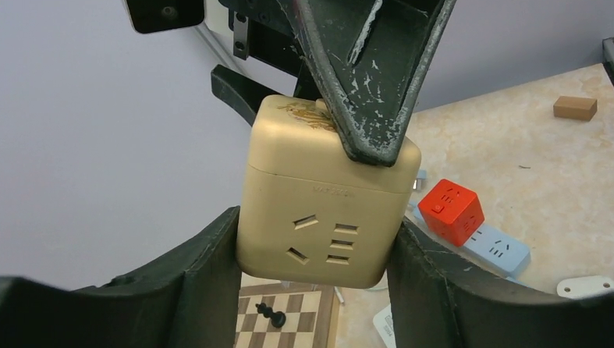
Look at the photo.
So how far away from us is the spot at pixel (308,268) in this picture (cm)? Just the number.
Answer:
12
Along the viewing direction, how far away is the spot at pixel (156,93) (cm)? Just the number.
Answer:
69
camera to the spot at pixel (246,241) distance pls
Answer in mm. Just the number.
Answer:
115
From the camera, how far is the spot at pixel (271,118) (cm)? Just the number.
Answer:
10
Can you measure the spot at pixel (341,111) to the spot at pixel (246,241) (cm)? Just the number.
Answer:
5
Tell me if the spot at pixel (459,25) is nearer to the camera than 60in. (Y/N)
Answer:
Y.
